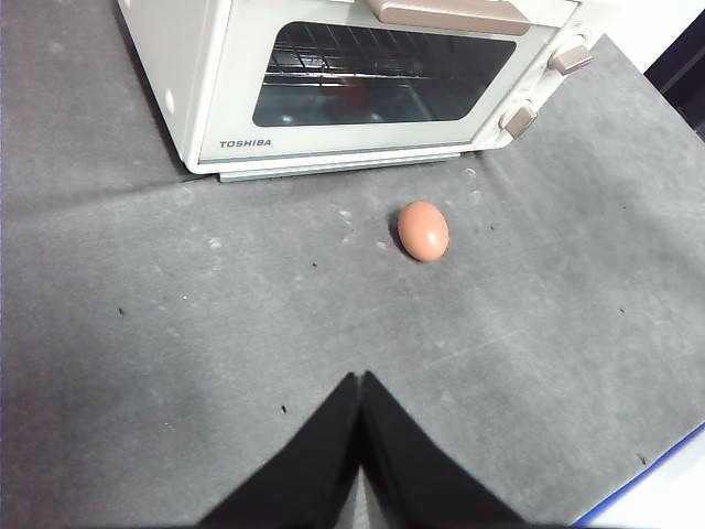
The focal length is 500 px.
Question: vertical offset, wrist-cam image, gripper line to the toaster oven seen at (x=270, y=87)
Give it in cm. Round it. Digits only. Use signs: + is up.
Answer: 6

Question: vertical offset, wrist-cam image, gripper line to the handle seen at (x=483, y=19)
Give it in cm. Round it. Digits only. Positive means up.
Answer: 11

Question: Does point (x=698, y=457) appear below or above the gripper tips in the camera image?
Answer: below

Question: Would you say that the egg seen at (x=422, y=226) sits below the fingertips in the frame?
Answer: no

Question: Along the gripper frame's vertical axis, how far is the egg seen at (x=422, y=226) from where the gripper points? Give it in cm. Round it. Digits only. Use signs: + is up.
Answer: -5

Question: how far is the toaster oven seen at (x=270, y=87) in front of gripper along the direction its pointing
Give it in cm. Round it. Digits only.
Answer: 27

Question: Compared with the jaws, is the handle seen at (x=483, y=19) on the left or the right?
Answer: right

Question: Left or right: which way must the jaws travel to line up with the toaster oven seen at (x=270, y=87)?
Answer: left

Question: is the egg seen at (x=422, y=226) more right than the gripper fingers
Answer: yes

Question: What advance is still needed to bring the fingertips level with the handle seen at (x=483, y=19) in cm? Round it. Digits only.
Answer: 27

